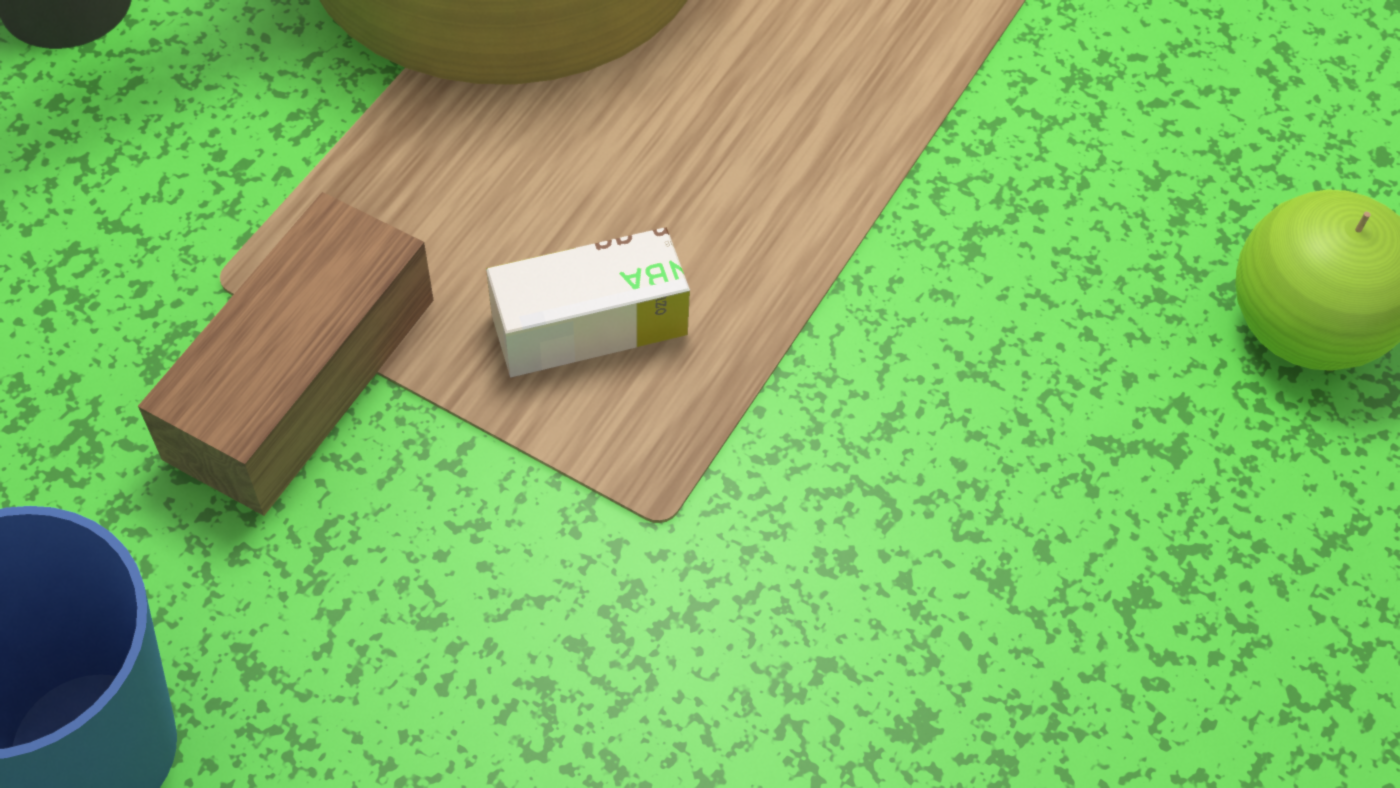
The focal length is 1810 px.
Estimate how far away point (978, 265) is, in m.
0.771
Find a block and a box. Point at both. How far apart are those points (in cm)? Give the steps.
Block: pixel (289, 353), depth ≈ 68.6 cm
Box: pixel (588, 301), depth ≈ 71.1 cm
Offset in the image plane ≈ 11.4 cm
Depth offset = 71.1 − 68.6 = 2.5 cm
Distance = √(offset in the image plane² + depth offset²) = √(11.4² + 2.5²) = 11.7 cm
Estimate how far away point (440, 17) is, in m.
0.778
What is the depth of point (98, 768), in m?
0.579
